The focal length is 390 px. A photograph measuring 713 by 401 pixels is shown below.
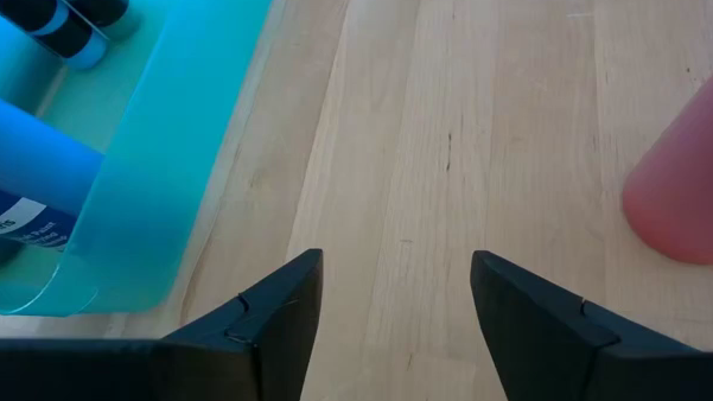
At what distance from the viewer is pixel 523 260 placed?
0.528 ft

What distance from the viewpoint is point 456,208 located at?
17.7 cm

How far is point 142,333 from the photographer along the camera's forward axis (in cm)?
19.7

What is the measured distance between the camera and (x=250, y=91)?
0.791 feet

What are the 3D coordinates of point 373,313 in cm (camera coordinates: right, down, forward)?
(0.7, 5.0, 17.0)

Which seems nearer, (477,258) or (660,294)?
(477,258)

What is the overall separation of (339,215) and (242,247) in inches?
2.14

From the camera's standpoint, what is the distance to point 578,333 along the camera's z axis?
0.062 meters

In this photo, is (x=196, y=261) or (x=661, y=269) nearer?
(x=661, y=269)

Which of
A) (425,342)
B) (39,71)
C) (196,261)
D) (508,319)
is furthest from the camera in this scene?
(39,71)

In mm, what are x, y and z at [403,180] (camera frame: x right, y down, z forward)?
(23, -10, 190)

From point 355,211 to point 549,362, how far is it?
0.129 m

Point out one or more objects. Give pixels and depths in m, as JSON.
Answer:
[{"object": "pink bottle", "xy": [689, 184], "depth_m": 0.117}, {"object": "green tray", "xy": [180, 160], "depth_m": 0.195}]

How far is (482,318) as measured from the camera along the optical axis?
0.320 ft

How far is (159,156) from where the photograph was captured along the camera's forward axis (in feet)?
0.593

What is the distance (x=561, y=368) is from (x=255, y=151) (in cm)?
19.2

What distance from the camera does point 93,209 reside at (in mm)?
149

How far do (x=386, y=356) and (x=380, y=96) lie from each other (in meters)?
0.134
